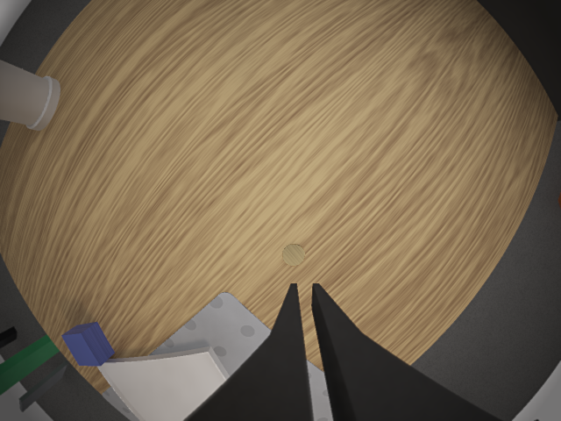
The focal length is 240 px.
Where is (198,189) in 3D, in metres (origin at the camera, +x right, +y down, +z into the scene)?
(-0.084, -0.021, 0.233)

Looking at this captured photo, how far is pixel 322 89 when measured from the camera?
224 millimetres

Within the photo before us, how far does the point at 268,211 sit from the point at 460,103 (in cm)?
27.7

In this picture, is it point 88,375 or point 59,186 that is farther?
point 88,375

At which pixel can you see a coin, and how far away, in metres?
(293,254), 0.234 metres

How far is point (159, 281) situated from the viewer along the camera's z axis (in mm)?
241

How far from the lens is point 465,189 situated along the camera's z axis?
228 mm

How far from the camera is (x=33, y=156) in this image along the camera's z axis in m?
0.23

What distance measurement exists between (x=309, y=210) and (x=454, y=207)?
17.7 cm

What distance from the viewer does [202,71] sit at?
22.4 centimetres

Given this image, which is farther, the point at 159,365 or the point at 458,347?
the point at 458,347

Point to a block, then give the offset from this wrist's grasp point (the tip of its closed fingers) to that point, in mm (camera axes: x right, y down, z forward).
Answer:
[88,345], offset (-274, 138, 91)

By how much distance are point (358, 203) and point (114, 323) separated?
34.9cm

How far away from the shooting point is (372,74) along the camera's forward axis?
0.22 m

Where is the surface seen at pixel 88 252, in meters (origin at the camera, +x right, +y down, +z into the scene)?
(-0.254, 0.055, 0.241)

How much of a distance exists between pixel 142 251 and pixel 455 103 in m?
0.42

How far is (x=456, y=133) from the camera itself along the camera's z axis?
22.4 centimetres

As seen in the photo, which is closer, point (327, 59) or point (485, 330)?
point (327, 59)

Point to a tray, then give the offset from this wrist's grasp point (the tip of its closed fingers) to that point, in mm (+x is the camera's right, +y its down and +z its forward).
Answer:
(166, 382), offset (-174, 198, 127)

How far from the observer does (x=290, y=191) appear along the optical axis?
0.762 feet
